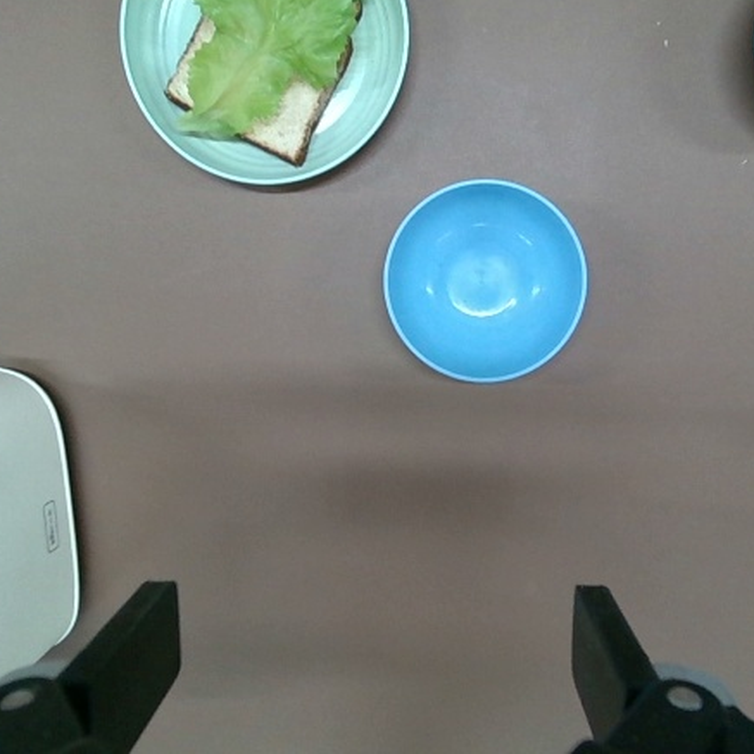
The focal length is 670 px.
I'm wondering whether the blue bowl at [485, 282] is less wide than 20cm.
yes
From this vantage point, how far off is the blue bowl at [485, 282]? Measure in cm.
48.9
